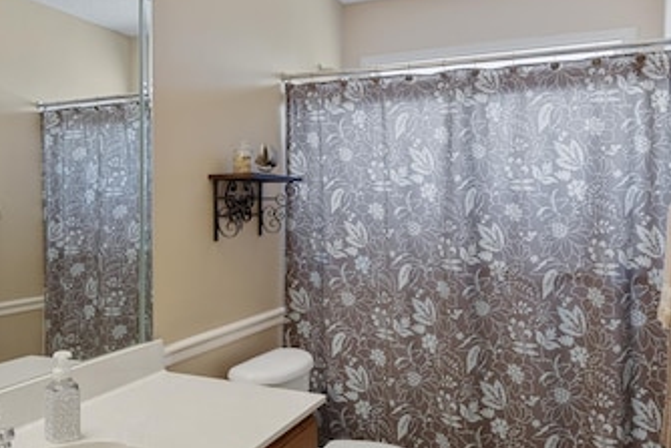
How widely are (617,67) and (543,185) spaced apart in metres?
0.48

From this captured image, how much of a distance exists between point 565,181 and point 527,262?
327 millimetres

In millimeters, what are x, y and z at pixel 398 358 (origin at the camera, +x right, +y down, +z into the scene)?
(245, 546, 2680)

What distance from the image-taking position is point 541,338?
8.30 feet

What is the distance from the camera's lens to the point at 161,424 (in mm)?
1431

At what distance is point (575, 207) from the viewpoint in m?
2.49

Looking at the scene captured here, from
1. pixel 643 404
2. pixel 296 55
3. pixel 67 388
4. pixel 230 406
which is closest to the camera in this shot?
pixel 67 388

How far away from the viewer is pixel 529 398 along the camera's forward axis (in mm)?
2560

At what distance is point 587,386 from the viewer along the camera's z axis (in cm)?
249

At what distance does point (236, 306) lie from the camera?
7.96 ft

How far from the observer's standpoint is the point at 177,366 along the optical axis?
2051mm

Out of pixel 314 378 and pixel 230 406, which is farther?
pixel 314 378

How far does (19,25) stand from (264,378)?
1390 millimetres

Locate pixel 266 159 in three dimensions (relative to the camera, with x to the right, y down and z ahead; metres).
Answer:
(-0.28, -0.26, 2.55)

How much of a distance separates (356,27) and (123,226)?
2.09 meters

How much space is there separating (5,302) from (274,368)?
1117 millimetres

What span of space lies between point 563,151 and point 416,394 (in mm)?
1097

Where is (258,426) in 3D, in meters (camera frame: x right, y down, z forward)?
(-0.18, 0.45, 1.44)

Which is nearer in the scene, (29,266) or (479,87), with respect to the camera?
(29,266)

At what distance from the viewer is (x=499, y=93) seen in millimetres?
2559

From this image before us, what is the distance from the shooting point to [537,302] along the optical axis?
253cm

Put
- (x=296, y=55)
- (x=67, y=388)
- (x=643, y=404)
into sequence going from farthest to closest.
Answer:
(x=296, y=55) → (x=643, y=404) → (x=67, y=388)

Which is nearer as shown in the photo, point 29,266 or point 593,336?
point 29,266
